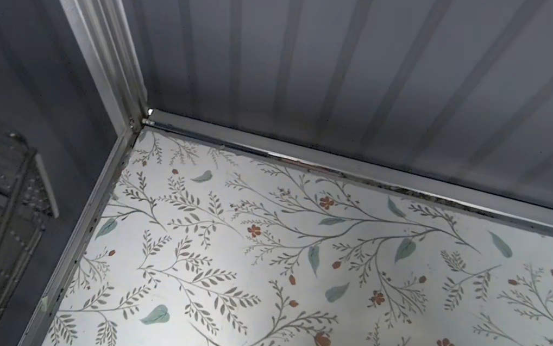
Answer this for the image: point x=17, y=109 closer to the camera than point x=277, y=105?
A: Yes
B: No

A: Yes

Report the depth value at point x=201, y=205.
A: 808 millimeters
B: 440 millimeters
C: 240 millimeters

B: 440 millimeters

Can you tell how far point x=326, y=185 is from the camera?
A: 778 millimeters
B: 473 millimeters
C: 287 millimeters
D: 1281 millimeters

B: 473 millimeters

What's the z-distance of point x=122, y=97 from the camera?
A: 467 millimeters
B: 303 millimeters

A: 467 millimeters

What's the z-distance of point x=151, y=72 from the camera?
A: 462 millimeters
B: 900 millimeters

A: 462 millimeters

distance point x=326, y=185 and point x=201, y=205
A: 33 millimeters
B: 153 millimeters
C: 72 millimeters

B: 153 millimeters

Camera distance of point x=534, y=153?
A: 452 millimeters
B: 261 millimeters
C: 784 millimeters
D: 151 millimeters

A: 452 millimeters

